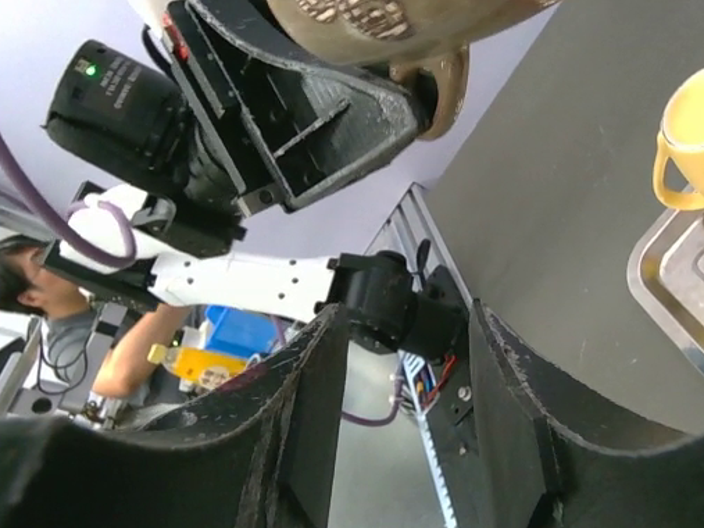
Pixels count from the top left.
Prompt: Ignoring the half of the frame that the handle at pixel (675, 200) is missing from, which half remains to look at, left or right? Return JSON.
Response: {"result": "right"}

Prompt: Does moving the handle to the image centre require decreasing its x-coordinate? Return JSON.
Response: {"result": "yes"}

